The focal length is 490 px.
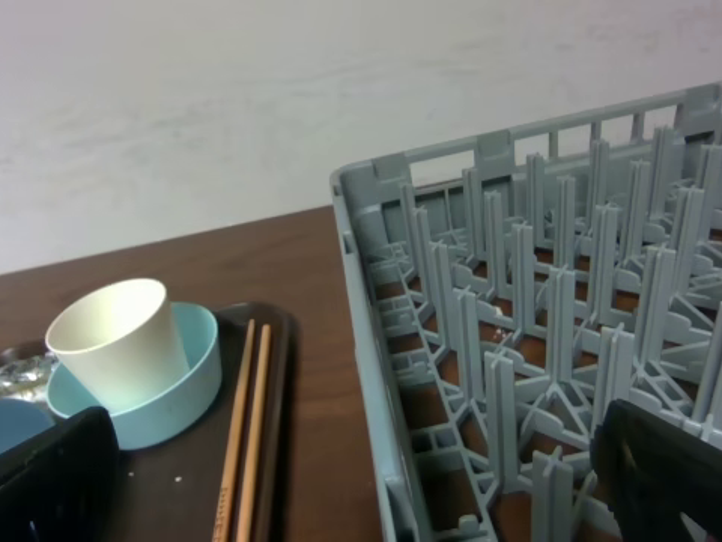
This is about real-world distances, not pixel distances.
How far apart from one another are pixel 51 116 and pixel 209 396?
417 mm

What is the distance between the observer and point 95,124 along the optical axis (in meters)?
0.553

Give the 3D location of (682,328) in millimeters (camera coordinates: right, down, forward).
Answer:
(199, 36, 307)

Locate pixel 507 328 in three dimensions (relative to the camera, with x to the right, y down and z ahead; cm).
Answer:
(10.5, 4.2, 35.4)

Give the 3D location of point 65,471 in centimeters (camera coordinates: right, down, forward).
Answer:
(-4.8, 3.3, 7.8)

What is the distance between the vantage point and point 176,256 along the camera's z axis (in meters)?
0.578

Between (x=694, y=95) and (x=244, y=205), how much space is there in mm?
485

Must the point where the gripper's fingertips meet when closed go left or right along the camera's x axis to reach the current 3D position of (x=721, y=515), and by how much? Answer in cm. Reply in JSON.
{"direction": "right", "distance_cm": 4.8}

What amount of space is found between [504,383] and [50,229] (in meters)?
0.617

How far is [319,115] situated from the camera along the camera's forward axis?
1.865 feet

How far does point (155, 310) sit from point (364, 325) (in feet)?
0.486

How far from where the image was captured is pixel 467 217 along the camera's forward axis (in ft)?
1.513

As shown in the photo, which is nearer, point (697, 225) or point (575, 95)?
point (697, 225)

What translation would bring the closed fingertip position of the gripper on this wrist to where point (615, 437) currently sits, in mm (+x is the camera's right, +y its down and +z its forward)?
(46, -6, -11)

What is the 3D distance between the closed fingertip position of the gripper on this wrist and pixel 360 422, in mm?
229

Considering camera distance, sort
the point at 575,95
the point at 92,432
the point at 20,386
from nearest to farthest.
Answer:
the point at 92,432
the point at 20,386
the point at 575,95

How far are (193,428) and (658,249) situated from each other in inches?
12.00

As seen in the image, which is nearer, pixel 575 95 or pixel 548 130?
pixel 548 130

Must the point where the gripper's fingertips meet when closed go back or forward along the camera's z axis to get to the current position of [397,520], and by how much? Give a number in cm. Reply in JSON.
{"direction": "forward", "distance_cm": 7.0}

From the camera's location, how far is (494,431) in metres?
0.237

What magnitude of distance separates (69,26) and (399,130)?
374mm

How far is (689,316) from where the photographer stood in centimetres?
32.2

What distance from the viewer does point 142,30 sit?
51.0 centimetres

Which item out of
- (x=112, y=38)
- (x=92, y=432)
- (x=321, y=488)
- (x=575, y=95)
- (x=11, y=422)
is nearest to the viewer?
(x=92, y=432)

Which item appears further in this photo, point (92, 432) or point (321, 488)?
point (321, 488)

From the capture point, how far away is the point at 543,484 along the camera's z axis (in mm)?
231

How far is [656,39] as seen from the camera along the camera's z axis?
554 mm
